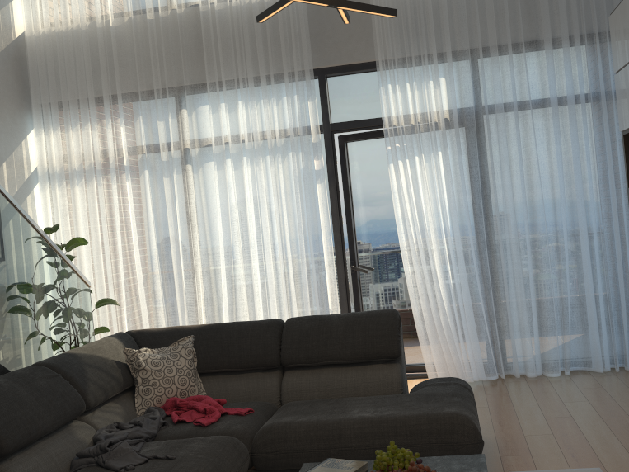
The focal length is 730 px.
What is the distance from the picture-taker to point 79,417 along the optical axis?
3378 millimetres

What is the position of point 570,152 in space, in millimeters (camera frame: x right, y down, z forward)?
(1848, -603, 5204)

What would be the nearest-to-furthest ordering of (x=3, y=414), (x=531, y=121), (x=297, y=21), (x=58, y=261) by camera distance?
(x=3, y=414) → (x=58, y=261) → (x=531, y=121) → (x=297, y=21)

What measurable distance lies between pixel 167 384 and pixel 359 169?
2768mm

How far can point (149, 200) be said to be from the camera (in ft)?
19.4

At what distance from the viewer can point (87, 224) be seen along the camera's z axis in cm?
587

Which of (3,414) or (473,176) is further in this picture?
(473,176)

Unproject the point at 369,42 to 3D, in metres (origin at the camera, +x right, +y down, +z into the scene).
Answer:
(0.43, -1.49, 5.61)

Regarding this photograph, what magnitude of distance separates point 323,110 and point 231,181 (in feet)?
3.03

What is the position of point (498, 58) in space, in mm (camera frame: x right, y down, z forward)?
(1339, -1294, 5262)

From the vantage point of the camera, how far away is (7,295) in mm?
3544

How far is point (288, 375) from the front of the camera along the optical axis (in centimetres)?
391

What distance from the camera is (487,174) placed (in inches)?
211

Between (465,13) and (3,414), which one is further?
(465,13)

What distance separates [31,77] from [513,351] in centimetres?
431

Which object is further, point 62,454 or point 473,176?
point 473,176

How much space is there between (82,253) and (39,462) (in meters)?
3.22

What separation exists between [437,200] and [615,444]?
7.42ft

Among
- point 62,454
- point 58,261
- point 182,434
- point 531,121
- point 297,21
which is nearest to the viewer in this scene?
point 62,454

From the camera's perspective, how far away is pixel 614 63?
4798 millimetres

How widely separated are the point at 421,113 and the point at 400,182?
1.77 feet

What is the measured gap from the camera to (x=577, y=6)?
5282mm

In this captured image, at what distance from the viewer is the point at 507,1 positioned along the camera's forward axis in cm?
527
